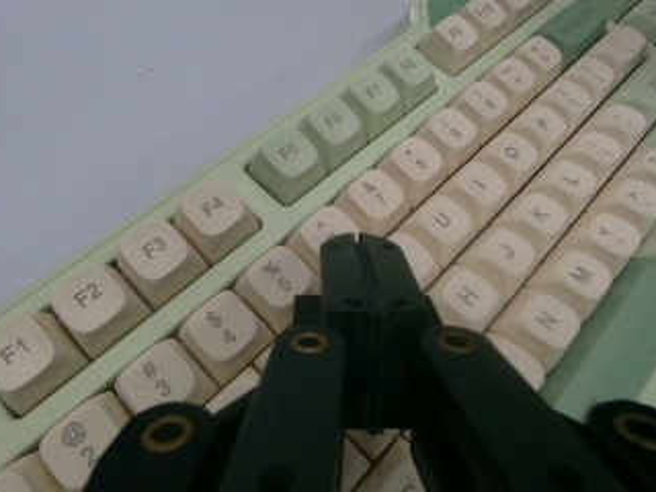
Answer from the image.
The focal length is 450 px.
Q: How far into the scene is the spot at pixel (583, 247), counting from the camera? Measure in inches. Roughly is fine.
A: Somewhere near 5 inches.
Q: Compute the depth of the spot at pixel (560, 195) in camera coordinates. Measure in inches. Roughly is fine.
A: Estimated at 5 inches.
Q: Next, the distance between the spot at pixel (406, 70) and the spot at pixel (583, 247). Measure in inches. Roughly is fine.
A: About 3 inches.
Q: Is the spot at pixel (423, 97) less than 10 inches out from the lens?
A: yes
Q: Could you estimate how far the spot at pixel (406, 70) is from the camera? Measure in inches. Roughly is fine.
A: That's 6 inches.
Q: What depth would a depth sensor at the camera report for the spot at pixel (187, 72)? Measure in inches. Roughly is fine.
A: Its depth is about 8 inches.
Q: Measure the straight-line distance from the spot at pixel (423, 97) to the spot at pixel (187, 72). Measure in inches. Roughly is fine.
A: roughly 4 inches
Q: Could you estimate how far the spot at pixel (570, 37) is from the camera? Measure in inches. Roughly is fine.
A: Around 7 inches.
